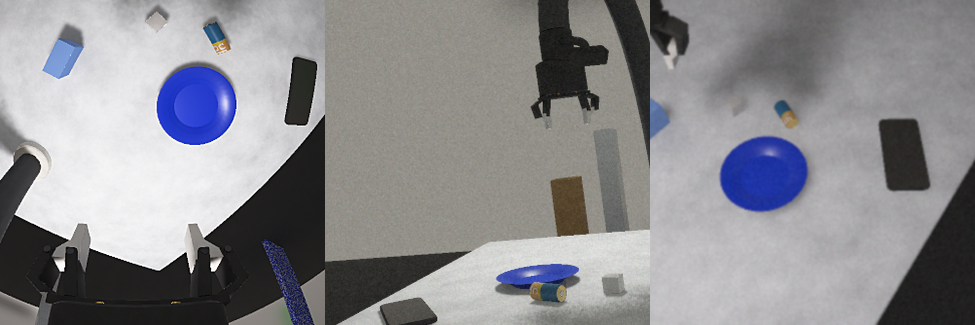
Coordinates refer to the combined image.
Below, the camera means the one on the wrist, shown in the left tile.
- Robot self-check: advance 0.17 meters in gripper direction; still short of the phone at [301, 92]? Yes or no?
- yes
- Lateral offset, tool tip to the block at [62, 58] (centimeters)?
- left: 10.9 centimeters
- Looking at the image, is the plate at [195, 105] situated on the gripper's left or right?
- right
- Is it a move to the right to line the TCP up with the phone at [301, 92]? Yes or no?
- yes
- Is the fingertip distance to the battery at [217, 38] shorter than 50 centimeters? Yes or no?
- yes
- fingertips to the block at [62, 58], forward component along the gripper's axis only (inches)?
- roughly 8.5 inches
